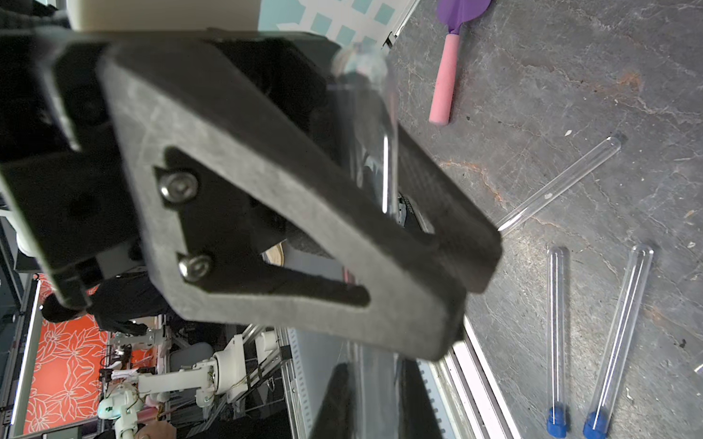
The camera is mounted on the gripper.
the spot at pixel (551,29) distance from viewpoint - 12.2 inches
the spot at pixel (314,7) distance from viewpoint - 20.6 inches
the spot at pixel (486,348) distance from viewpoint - 14.2 inches
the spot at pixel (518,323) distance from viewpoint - 13.0 inches
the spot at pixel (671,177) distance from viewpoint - 9.2 inches
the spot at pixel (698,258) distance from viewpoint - 8.7 inches
